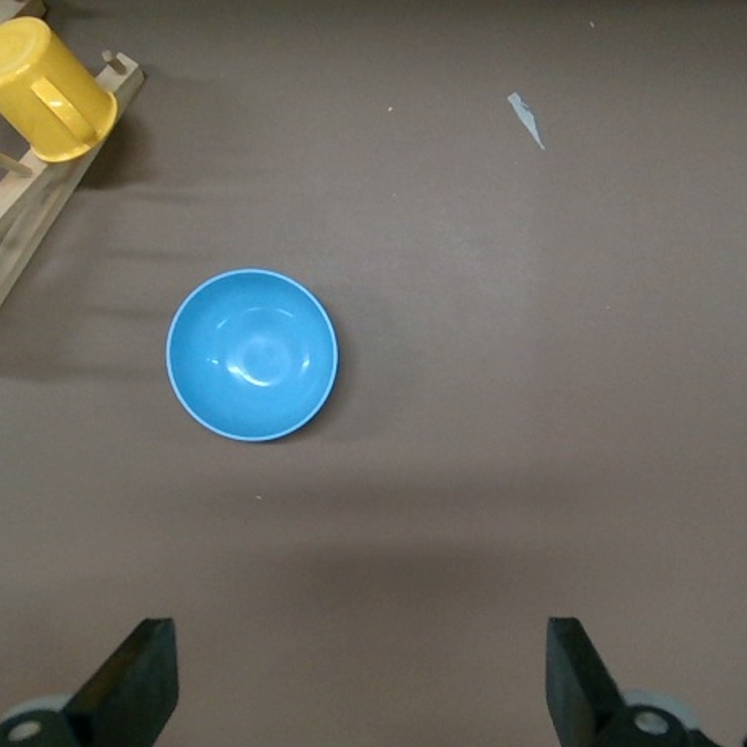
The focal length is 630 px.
The blue bowl at (251, 354) lies roughly 0.40m from the fingertips.
